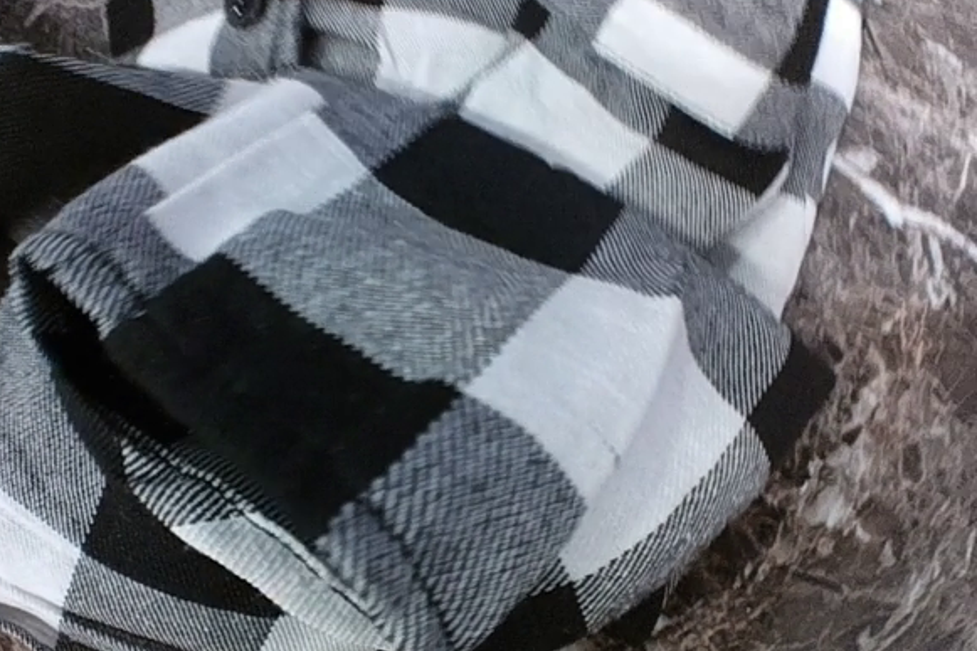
Which vertical direction in the frame gets the dark button at (246, 5) over to the check cloth at (347, 333)?
=> down
How should the gripper move laterally to back off from the dark button at (246, 5): to the right or to the left?
=> right
Which way should the gripper move sideways to get away from the check cloth at (347, 333), left or right?
=> right
So to get the dark button at (246, 5) to the check cloth at (347, 333), are we moving it closer to the camera or farther from the camera?
=> closer
